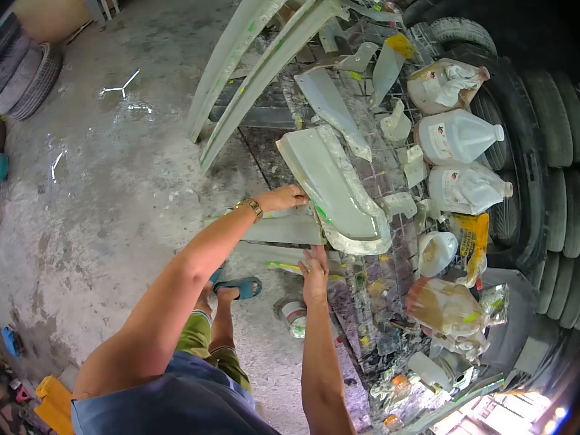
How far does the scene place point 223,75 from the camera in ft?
1.875

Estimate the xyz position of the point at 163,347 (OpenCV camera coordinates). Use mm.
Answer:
(-135, 142, 182)

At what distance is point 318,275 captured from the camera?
19.22 inches

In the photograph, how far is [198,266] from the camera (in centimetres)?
31.5

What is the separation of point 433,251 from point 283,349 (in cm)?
119.1

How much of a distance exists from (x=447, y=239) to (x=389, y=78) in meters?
0.513

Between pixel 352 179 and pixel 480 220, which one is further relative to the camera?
pixel 480 220

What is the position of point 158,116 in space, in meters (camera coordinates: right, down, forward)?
(-0.761, -0.603, 1.035)

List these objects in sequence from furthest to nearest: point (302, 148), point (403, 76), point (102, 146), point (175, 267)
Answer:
point (102, 146) → point (403, 76) → point (302, 148) → point (175, 267)

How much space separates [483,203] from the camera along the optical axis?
1.380ft

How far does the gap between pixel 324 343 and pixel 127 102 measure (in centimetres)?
154.5

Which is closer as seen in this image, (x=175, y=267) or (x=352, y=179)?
(x=175, y=267)

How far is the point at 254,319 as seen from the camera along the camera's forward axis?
125.5 cm

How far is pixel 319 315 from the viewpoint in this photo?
439 mm

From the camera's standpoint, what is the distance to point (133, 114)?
3.217 feet

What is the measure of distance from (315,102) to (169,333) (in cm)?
53.0

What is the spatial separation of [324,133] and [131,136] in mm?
1174

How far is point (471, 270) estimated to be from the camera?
0.520 m

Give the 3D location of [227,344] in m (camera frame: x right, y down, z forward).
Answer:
(-0.244, 0.508, 0.758)

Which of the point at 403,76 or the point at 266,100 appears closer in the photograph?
the point at 403,76

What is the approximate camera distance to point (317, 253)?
1.847 ft

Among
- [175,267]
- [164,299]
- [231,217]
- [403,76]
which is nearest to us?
[164,299]

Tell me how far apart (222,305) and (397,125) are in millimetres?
1052
